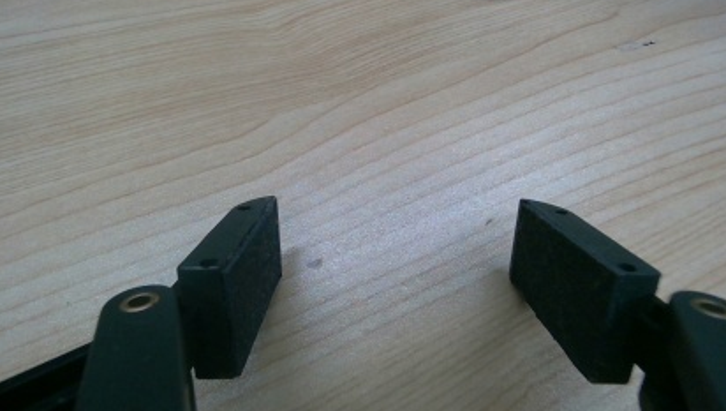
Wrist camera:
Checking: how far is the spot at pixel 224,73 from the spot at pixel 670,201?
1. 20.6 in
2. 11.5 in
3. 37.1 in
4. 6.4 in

4

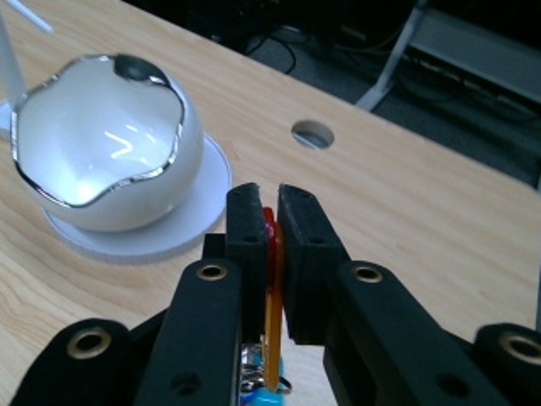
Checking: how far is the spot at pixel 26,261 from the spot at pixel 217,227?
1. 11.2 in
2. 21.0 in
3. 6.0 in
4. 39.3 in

3

